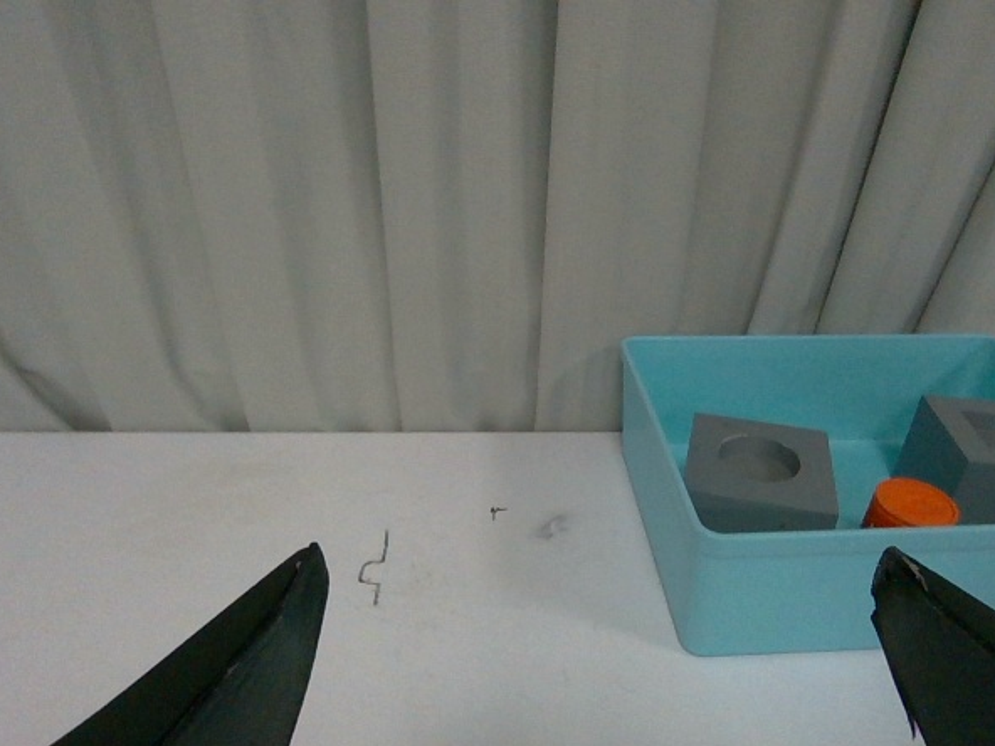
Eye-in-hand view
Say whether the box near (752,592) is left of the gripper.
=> No.
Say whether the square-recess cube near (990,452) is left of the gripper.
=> No.
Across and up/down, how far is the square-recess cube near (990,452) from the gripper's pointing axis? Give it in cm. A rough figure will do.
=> Right 29 centimeters and down 17 centimeters.
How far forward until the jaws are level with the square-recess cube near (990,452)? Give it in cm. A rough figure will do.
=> Approximately 28 centimeters.
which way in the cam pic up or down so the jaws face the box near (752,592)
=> Down.
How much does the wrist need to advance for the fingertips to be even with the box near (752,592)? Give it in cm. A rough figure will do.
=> Approximately 18 centimeters.
